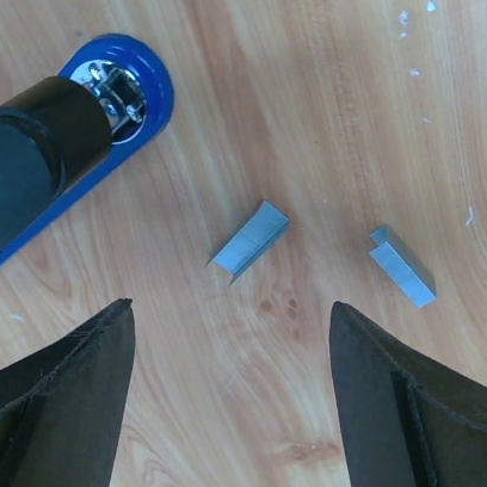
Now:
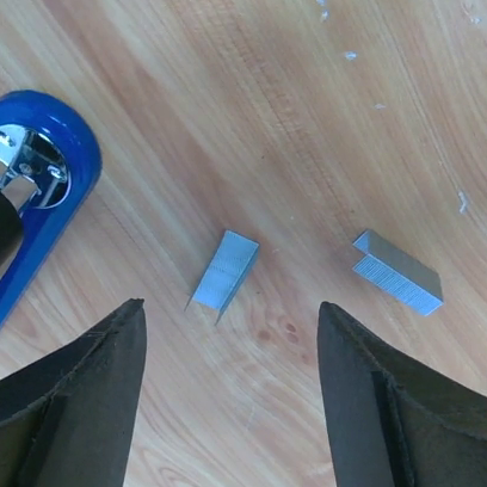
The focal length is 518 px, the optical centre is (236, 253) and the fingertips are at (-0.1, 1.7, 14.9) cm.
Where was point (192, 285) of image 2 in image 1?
[216, 246]
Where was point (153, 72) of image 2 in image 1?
[245, 47]
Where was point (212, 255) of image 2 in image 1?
[244, 221]
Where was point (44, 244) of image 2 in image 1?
[93, 178]
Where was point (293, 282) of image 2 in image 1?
[307, 260]
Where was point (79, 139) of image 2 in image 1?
[162, 88]
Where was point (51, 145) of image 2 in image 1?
[135, 87]
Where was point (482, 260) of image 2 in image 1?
[472, 271]
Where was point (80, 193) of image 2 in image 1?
[146, 137]
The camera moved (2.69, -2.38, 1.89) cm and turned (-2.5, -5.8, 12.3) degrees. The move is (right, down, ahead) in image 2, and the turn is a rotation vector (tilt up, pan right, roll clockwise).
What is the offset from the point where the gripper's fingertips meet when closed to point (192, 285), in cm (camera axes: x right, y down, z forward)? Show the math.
In image 1: (216, 246)
Lens distortion: small
With the camera's turn undone = (216, 246) rotated by (2.5, 5.8, -12.3) degrees = (265, 222)
Disparity in x = 265 − 192 = 73 px
Pixels from centre = 265 − 236 = 29 px
Depth = (focal length × move right − pixels from centre × move ahead) ÷ disparity = (518 × 2.69 − 29 × 1.89) ÷ 73 = (1393.42 − 54.81) ÷ 73 = 1338.61 ÷ 73 = 18.3 cm
Right of the camera = (x − centre x) × depth ÷ focal length = (192 − 236) × 18.3 ÷ 518 = -1.6 cm
Down from the camera = (y − centre y) × depth ÷ focal length = (285 − 253) × 18.3 ÷ 518 = 1.1 cm
From the fingertips = (right, down, depth) − fingertips = (-1.6, 1.1, 18.3) − (-0.1, 1.7, 14.9) = (-1.5, -0.6, 3.4) cm
Between the fingers? no
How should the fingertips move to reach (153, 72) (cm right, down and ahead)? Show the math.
In image 1: (245, 47)
Lens distortion: small
With the camera's turn undone = (245, 47) rotated by (2.5, 5.8, -12.3) degrees = (250, 17)
Disparity in x = 250 − 153 = 97 px
Pixels from centre = 250 − 236 = 14 px
Depth = (focal length × move right − pixels from centre × move ahead) ÷ disparity = (518 × 2.69 − 14 × 1.89) ÷ 97 = (1393.42 − 26.46) ÷ 97 = 1366.96 ÷ 97 = 14.1 cm
Right of the camera = (x − centre x) × depth ÷ focal length = (153 − 236) × 14.1 ÷ 518 = -2.3 cm
Down from the camera = (y − centre y) × depth ÷ focal length = (72 − 253) × 14.1 ÷ 518 = -4.9 cm
From the fingertips = (right, down, depth) − fingertips = (-2.3, -4.9, 14.1) − (-0.1, 1.7, 14.9) = (-2.2, -6.6, -0.8) cm
Between the fingers? no
